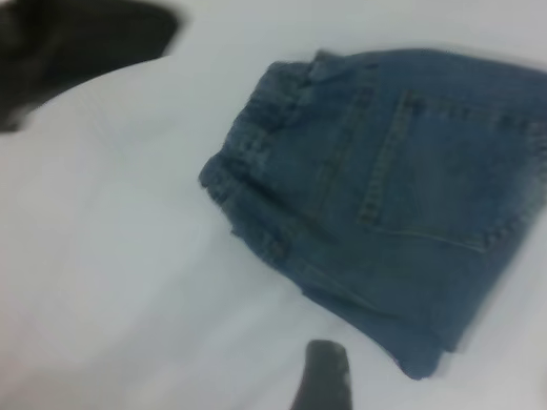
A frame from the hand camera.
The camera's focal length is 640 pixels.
distance from camera to the surface at (506, 81) ... 54cm
pants (x, y) ... (414, 197)
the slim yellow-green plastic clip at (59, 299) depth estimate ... not found
